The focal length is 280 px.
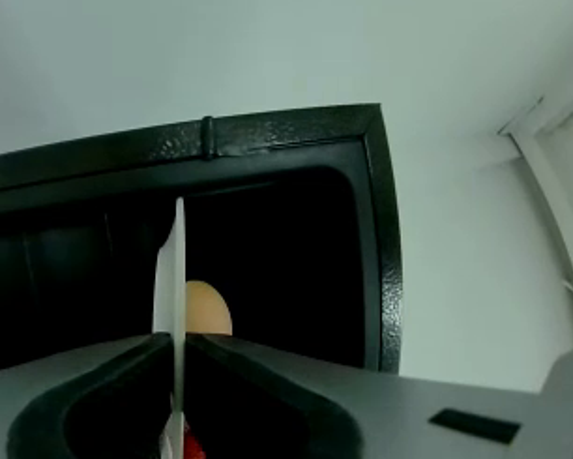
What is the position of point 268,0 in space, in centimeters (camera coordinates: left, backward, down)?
(0.1, -36.7, -34.8)

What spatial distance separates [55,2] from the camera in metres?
0.215

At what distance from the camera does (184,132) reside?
123 mm

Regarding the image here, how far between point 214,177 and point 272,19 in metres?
0.386

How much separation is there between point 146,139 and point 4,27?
373mm

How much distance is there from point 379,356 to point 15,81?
1.631 ft

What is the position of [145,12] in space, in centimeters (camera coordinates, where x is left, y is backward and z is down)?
(17.1, -28.7, -30.2)

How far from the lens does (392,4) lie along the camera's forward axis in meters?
0.475

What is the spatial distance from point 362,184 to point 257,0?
0.376m

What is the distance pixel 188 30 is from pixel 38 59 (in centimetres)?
21.9

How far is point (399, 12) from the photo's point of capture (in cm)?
48.9

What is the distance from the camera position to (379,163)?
17.3 cm

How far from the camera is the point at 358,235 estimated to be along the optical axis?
0.175 metres

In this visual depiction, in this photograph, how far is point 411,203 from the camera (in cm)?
64.4

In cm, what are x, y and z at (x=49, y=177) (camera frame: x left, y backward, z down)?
(11.0, -10.0, -2.3)

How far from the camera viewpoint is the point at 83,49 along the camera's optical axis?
10.31 inches

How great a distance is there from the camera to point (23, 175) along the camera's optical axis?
0.094 m
